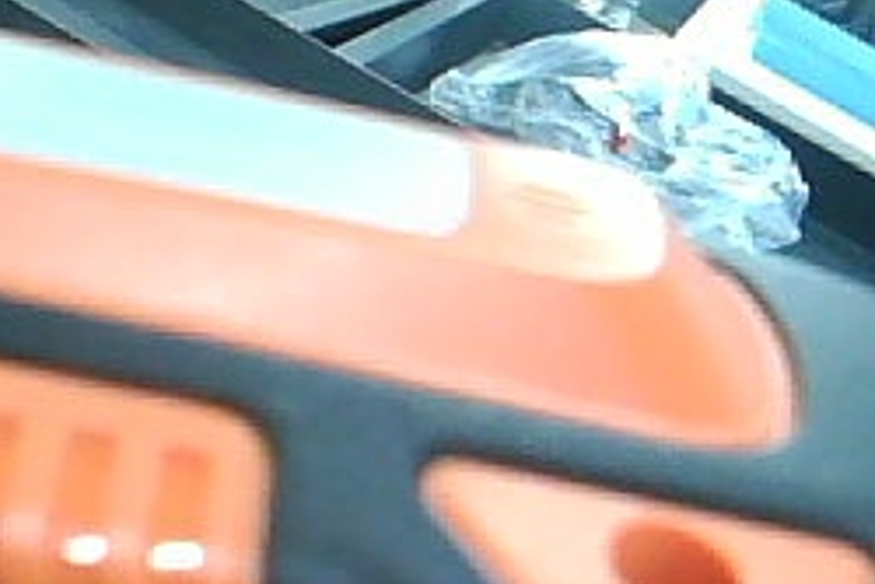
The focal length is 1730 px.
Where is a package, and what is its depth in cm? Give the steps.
Location: (596, 96)
Endpoints: (506, 49), (804, 204)
Size in pixels = sqrt((804 - 506)^2 + (204 - 49)^2) = 336 px
Actual size: about 28.8 cm
Depth = focal length * actual size / size in pixels = 1730 * 28.8 / 336 = 148.3 cm
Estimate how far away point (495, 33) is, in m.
1.660
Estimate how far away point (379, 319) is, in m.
0.076
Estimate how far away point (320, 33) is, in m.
1.280
